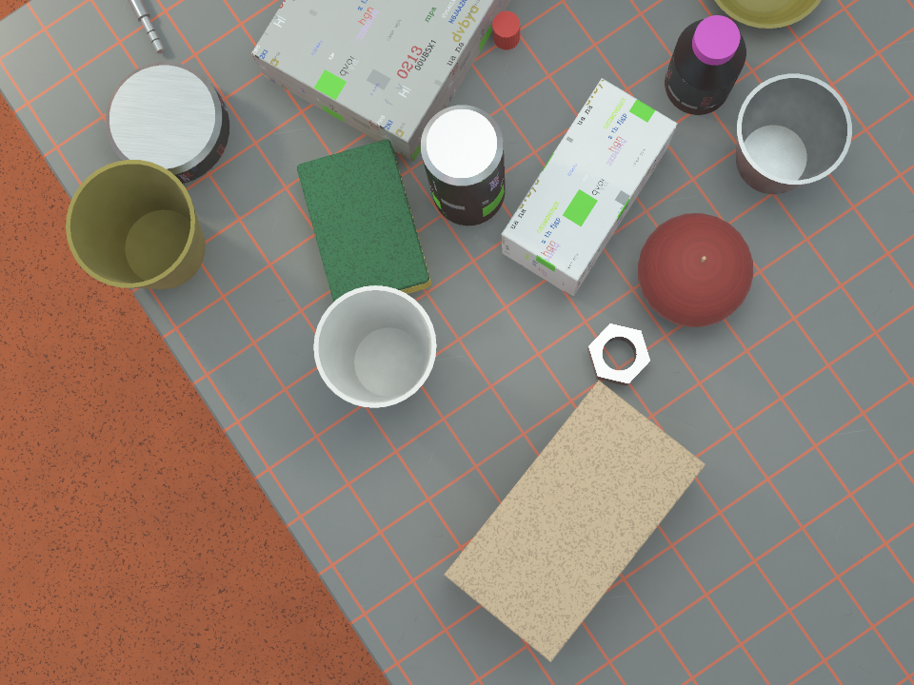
Along the camera's viewing axis, the box @ (574, 520) is 890 millimeters out.
The range from the camera to the bottle @ (705, 65) is 924 millimeters.
The box @ (574, 520) lies at a distance from the can @ (465, 164) of about 240 millimeters.
Looking at the cap @ (506, 30) and the surface at (112, 297), the camera sits closer to the cap @ (506, 30).
Seen from the camera, the can @ (465, 164) lies at a depth of 872 millimeters.
The cap @ (506, 30) and the bottle @ (705, 65) are 153 millimeters apart.
The distance between the lens and the surface at (508, 150) is 1009 millimeters.
Along the camera's viewing axis, the surface at (515, 444) is 983 millimeters out.
